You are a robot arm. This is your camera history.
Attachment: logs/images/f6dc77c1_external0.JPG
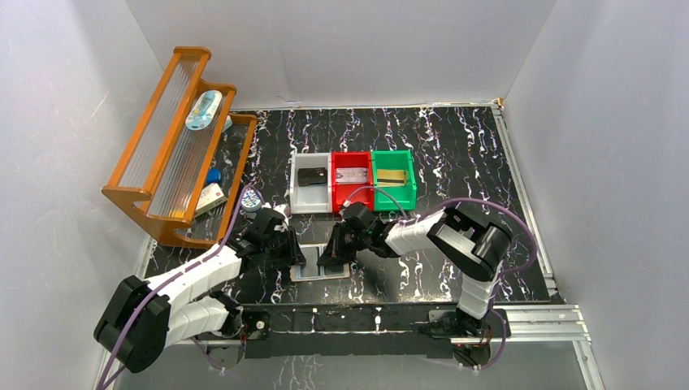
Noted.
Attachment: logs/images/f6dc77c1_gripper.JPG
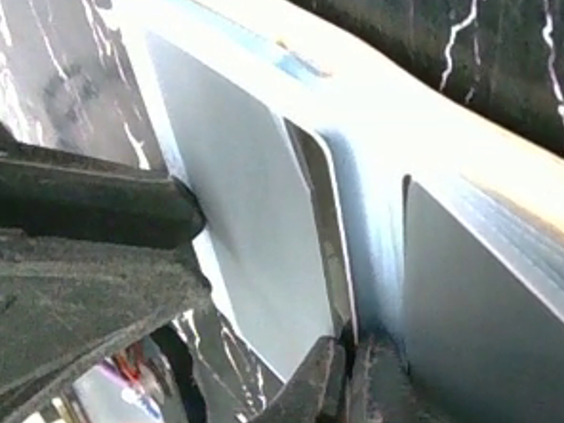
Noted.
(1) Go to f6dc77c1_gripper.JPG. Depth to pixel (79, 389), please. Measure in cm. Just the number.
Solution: 76.4
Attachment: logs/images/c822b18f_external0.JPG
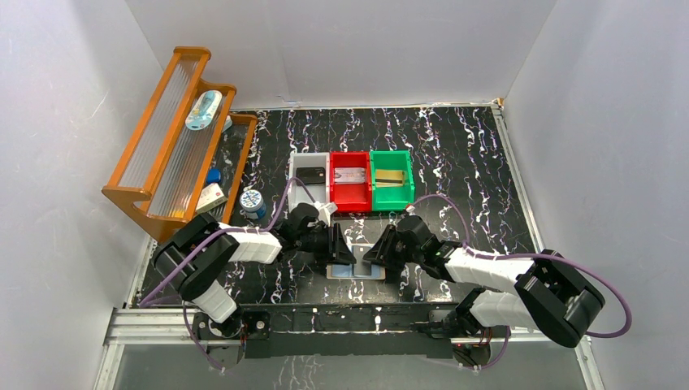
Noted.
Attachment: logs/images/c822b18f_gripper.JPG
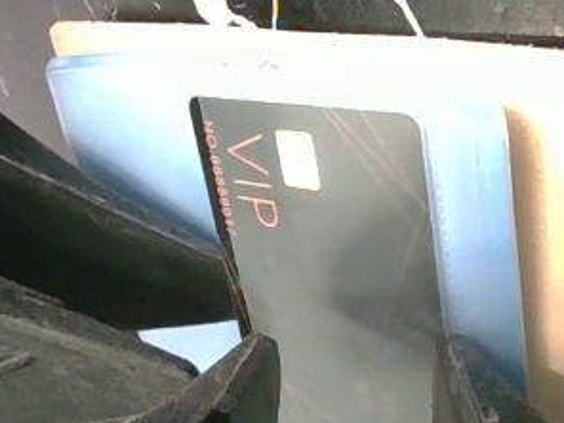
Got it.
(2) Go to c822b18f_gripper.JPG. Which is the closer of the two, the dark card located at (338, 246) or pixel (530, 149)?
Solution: pixel (530, 149)
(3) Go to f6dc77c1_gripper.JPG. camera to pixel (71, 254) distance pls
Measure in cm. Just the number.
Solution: 15.5
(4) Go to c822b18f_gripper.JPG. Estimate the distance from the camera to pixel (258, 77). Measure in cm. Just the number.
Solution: 15.3
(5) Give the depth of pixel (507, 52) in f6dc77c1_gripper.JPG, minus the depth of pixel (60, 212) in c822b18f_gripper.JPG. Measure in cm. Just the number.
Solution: -9.7
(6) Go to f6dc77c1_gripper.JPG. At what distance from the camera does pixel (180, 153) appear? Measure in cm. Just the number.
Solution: 18.3
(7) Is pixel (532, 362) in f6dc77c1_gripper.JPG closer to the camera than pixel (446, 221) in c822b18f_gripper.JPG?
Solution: yes
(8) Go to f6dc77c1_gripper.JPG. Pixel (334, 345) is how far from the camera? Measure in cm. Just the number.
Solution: 13.3
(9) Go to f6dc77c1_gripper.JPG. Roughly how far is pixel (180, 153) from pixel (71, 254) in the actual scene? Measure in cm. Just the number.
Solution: 3.8
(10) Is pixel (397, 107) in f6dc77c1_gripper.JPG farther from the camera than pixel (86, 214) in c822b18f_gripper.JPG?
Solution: no
